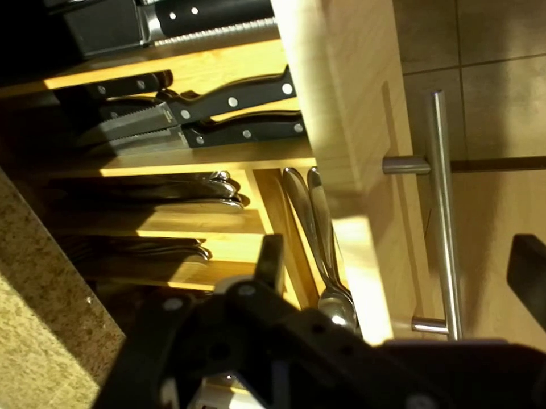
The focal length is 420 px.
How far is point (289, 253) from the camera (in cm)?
32.7
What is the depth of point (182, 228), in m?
0.34
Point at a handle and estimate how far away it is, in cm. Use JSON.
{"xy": [247, 92], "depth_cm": 26.7}
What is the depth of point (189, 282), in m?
0.38
